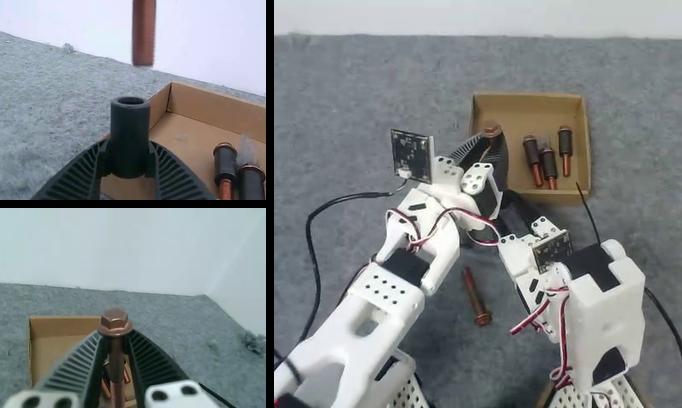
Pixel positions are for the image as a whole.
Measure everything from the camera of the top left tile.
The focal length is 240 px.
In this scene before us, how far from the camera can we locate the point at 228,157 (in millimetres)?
202

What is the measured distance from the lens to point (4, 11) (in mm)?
588

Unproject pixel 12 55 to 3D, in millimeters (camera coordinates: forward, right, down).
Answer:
(473, -233, -86)

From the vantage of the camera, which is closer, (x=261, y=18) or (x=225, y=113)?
(x=225, y=113)

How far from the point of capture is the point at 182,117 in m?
0.28

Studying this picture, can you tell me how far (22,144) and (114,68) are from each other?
0.815 ft

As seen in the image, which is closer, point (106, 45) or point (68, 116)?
point (68, 116)

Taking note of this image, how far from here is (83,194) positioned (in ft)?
0.29

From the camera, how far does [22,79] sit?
1.207ft

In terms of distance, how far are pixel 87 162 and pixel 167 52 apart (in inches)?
14.05

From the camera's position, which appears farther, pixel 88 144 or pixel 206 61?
pixel 206 61

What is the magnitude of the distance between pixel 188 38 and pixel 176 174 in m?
0.35

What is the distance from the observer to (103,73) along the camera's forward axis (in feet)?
1.36

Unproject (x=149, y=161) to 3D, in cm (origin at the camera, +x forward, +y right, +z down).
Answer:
(11.7, 0.8, 3.0)

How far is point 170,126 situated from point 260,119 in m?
0.09

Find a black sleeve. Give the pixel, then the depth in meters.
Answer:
[129,136], 0.114 meters

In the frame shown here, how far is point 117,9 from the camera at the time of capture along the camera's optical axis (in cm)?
44.7

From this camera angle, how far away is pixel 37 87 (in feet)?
1.14
